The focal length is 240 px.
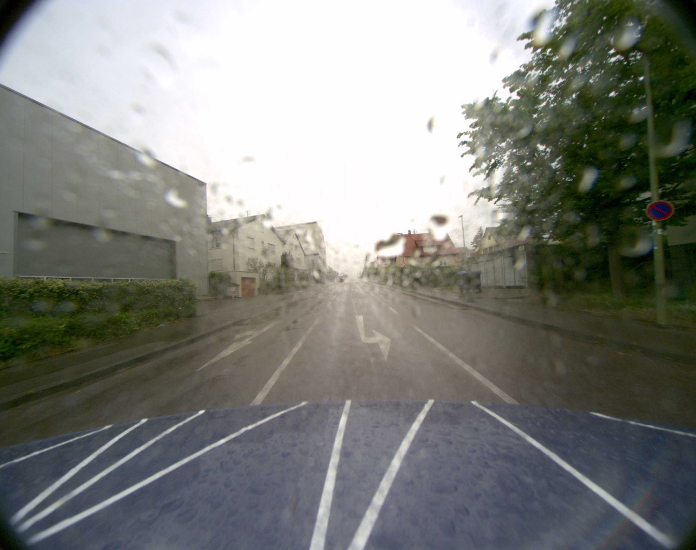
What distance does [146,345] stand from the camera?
7.76m

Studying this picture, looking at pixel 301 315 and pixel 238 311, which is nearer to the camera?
pixel 301 315

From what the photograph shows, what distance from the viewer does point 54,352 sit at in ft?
18.5

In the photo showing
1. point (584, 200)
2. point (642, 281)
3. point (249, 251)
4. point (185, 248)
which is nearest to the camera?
point (584, 200)

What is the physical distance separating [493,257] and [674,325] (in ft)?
32.4

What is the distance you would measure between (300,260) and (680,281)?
50.8 meters

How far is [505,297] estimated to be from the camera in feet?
39.0

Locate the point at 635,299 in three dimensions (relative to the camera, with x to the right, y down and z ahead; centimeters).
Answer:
(856, 64, 731)

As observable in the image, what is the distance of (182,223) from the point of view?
20325mm

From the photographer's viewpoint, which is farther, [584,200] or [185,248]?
[185,248]

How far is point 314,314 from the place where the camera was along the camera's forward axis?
36.7ft

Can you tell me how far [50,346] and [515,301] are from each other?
14.8 m

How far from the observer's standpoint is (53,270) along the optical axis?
13250 mm

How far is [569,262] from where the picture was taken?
41.4 feet

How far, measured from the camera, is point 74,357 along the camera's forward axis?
5.56 meters

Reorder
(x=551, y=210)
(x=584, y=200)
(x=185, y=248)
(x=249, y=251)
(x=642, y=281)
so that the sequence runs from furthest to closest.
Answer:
1. (x=249, y=251)
2. (x=185, y=248)
3. (x=642, y=281)
4. (x=551, y=210)
5. (x=584, y=200)

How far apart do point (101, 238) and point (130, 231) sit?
155cm

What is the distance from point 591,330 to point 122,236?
23.9m

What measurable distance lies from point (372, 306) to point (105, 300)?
33.1 ft

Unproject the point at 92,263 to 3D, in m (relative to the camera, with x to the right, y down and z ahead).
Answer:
(-15.58, -0.90, 14.81)

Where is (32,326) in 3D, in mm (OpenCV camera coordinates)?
(-7246, 1120, 5595)

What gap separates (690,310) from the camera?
614 cm

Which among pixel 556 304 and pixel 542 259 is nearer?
pixel 556 304
